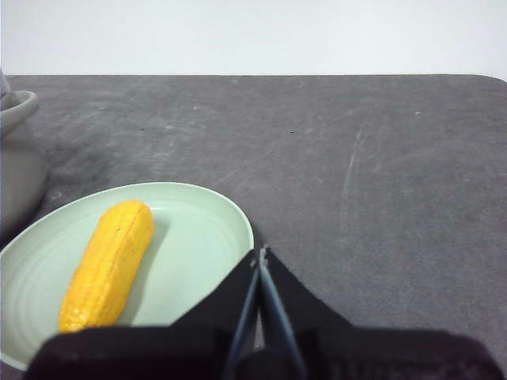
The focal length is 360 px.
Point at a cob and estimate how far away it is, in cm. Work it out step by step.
Location: (109, 264)
Edges: (82, 258), (133, 280)
Apparent span = √((133 - 82)² + (280 - 258)²) = 56 px
True span ≈ 3.9 cm
Depth = focal length · true span / apparent span = 360 · 3.9 / 56 = 25.1 cm
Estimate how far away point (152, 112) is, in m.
0.600
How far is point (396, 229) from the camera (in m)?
0.326
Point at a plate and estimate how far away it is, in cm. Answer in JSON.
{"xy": [199, 238], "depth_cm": 32.0}
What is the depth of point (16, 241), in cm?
29.4
